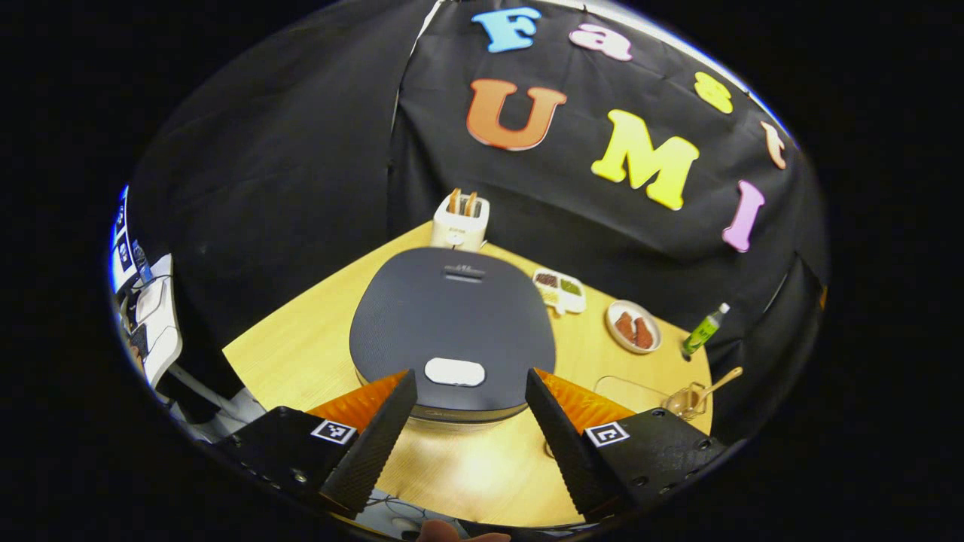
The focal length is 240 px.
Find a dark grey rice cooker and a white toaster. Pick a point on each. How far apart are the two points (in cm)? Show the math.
Dark grey rice cooker: at (453, 323), depth: about 22.1 cm
White toaster: at (461, 220), depth: about 47.8 cm
Offset in the image plane: about 17.8 cm
Depth offset = 47.8 - 22.1 = 25.7 cm
Distance = sqrt(offset in the image plane^2 + depth offset^2) = sqrt(17.8^2 + 25.7^2) = 31.3 cm
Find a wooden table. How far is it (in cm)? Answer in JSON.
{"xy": [300, 354], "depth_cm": 29.8}
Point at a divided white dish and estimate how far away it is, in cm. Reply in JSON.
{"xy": [561, 289], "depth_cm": 59.6}
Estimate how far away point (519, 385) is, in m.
0.177
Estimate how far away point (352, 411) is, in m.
0.082
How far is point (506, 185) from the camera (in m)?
0.725
